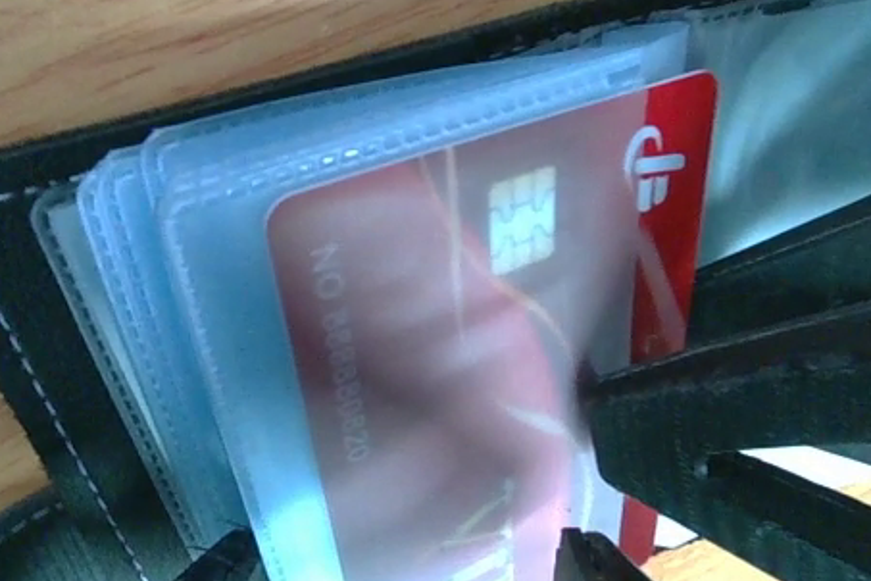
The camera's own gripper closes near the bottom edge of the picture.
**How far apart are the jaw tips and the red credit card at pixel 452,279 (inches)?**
The gap is 1.6 in.

